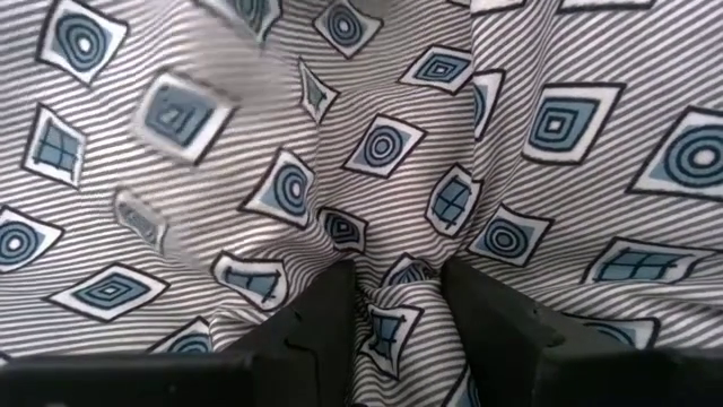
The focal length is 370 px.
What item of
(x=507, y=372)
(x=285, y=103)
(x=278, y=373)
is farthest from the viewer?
(x=285, y=103)

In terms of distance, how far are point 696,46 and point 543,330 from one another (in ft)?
0.207

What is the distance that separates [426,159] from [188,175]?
0.062m

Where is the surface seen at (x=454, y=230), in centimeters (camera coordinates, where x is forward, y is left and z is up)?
(9.7, -2.4, -0.6)

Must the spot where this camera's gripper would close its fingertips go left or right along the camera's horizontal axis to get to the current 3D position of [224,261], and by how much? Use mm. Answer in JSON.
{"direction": "left", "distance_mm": 47}

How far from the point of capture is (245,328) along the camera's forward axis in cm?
9.5

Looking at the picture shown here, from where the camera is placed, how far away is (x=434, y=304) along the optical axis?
0.092 metres

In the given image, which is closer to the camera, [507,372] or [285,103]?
[507,372]

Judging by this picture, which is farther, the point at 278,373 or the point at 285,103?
the point at 285,103

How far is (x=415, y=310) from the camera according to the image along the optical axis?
91 mm

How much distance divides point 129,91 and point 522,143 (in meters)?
0.101

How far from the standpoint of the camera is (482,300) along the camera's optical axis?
79 millimetres

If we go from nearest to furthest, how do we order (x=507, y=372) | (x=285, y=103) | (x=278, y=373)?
(x=278, y=373)
(x=507, y=372)
(x=285, y=103)

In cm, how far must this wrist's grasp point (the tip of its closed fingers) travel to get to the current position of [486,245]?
2.7

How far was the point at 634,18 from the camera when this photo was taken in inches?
2.86

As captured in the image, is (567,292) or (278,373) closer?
(278,373)

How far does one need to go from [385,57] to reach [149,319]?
0.098 meters

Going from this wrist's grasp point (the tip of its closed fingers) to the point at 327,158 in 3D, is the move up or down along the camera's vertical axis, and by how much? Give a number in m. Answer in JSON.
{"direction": "up", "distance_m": 0.032}

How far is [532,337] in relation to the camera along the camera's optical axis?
0.202ft

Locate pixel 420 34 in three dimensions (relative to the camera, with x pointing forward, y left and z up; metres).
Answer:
(0.099, -0.015, 0.047)

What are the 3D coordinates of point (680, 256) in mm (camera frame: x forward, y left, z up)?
(81, -71, -11)

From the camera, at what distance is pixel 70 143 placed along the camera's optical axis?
100 millimetres

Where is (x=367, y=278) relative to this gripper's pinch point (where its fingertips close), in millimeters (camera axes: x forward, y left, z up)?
(-10, 9, 0)

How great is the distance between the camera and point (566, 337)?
60mm

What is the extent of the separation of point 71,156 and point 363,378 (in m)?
0.099

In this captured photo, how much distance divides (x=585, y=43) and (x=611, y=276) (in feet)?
0.176

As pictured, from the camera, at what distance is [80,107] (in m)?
0.099
